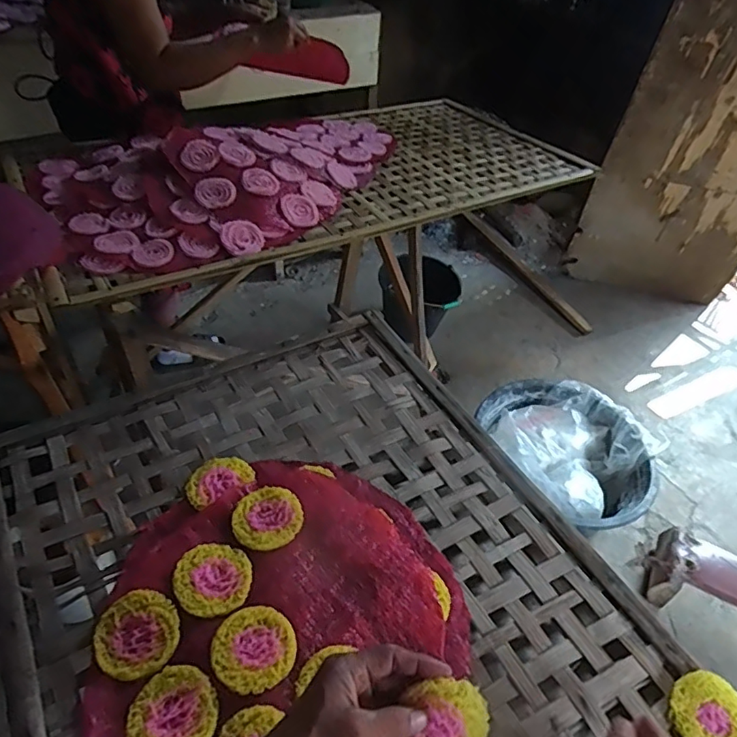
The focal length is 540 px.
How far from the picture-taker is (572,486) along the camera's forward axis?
1489 mm

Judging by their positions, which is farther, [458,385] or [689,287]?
[689,287]

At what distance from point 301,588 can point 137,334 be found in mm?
639

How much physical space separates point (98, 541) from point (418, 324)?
1098 millimetres

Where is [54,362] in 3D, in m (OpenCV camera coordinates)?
(-0.699, -0.013, 1.178)

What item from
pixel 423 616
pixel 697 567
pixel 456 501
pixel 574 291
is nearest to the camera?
pixel 423 616

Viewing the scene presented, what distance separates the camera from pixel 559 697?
0.52 meters

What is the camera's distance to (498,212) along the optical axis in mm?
2553

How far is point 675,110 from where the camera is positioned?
6.062 feet

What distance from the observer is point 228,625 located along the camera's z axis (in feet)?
1.73

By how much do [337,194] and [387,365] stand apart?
464mm

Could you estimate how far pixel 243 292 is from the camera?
2133 mm

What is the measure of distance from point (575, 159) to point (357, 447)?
1.02 metres

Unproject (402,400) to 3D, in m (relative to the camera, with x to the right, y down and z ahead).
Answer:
(0.047, 0.044, 0.753)

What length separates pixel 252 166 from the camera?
1.04m

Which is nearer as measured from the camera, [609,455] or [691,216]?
[609,455]

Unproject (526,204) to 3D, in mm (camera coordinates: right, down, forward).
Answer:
(742, -773, 2578)

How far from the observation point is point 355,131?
1.32m

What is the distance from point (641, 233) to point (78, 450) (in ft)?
7.24

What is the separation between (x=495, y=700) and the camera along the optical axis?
1.685ft

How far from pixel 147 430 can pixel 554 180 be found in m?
0.98

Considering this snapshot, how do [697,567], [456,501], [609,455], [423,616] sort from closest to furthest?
[423,616], [456,501], [697,567], [609,455]

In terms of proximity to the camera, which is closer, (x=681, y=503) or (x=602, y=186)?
(x=681, y=503)
